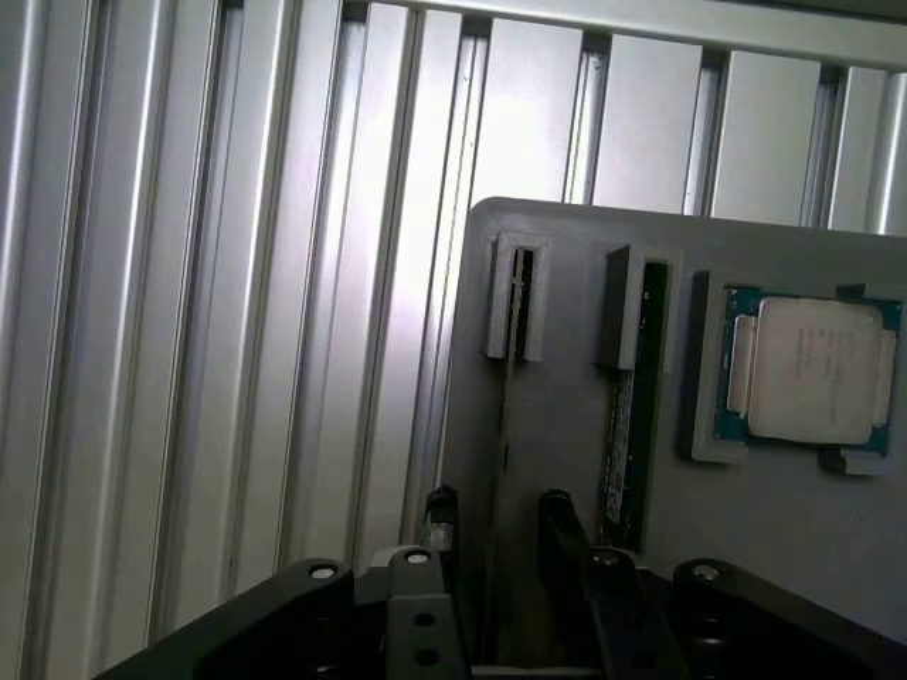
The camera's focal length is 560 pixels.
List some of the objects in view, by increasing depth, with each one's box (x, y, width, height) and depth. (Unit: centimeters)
green RAM module: [598, 264, 71, 287], 16.0 cm
computer processor chip: [716, 288, 184, 164], 16.2 cm
gray plastic tray: [442, 198, 465, 462], 17.7 cm

